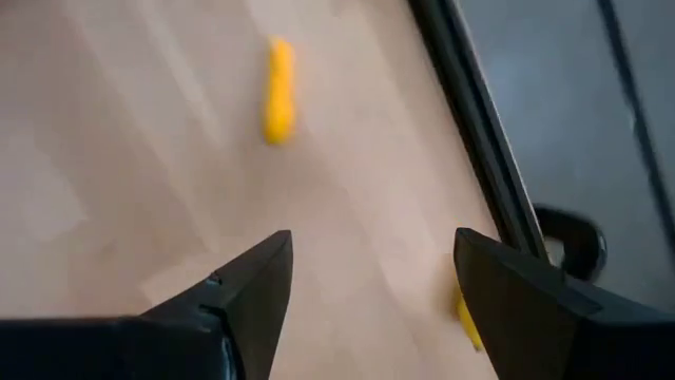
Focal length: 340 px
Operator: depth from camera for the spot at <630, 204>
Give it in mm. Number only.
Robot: 1274
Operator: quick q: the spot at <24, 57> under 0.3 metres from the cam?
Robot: yes
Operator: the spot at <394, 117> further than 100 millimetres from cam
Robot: yes
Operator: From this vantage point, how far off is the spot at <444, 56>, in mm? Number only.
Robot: 240
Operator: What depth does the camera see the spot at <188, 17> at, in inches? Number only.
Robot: 8.1
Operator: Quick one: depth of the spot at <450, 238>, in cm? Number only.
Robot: 26.7
